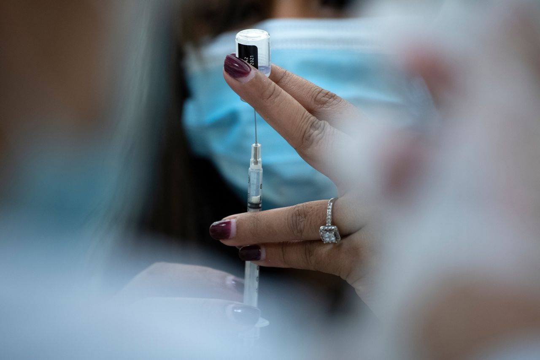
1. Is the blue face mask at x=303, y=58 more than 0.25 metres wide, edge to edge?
no
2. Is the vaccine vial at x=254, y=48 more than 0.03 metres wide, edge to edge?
no
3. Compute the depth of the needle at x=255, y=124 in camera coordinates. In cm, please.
That's 34.1 centimetres.
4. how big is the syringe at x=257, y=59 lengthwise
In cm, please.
around 14.7 centimetres
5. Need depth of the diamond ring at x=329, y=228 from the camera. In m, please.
Somewhere near 0.310 metres.
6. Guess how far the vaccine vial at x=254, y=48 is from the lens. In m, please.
About 0.301 metres from the camera.
